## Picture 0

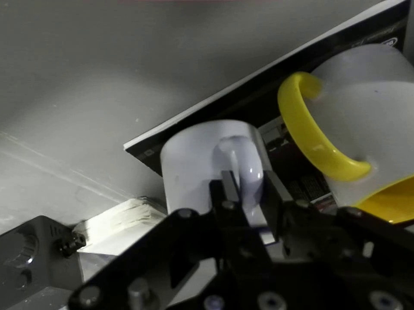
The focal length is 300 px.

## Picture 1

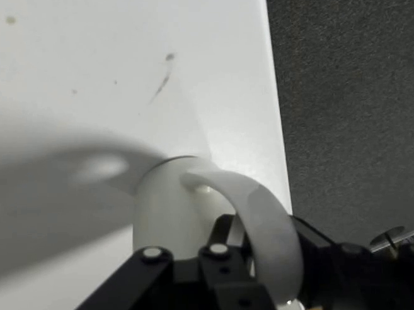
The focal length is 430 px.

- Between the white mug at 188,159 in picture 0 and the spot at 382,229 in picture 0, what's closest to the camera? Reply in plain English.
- Between the white mug at 188,159 in picture 0 and the spot at 382,229 in picture 0, the one closer to the camera is the spot at 382,229 in picture 0.
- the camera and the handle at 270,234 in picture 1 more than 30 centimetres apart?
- no
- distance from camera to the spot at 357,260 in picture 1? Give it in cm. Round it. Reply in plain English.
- The z-distance from the camera to the spot at 357,260 in picture 1 is 13 centimetres.
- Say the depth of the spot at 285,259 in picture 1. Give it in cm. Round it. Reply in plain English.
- The distance between the lens and the spot at 285,259 in picture 1 is 14 centimetres.
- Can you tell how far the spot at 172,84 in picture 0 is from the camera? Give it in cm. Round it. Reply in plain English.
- Looking through the camera, the spot at 172,84 in picture 0 is about 19 centimetres away.
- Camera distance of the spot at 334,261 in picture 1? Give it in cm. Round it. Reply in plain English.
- The spot at 334,261 in picture 1 appears at a camera distance of 12 centimetres.
